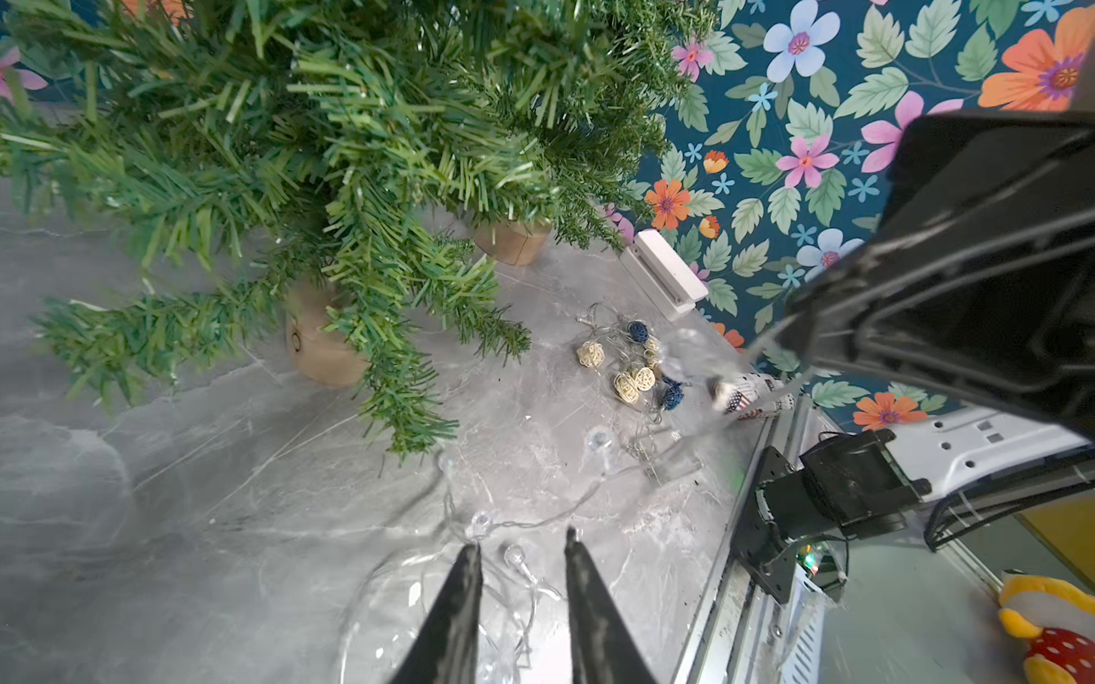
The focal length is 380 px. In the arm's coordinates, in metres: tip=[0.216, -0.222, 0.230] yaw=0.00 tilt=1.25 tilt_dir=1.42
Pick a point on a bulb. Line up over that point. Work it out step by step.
Bulb: at (514, 557)
Where the gripper would land: (382, 658)
Offset right in the image ≈ 0.087 m
Offset up in the image ≈ 0.065 m
Image right, in the arm's axes = (cos(yaw), sin(yaw)) = (cos(0.00), sin(0.00)) = (1.000, 0.000)
Image up, in the arm's axes = (-sin(yaw), cos(yaw)) = (0.000, 1.000)
Move = offset right × image right + offset up × image up = 0.087 × (1.000, 0.000) + 0.065 × (0.000, 1.000) = (0.087, 0.065) m
New position = tip + move = (0.216, -0.222) + (0.087, 0.065) = (0.303, -0.157) m
Distance to move = √(0.087² + 0.065²) = 0.109 m
Lined up already (within 0.02 m)? 0.109 ≥ 0.02, so no
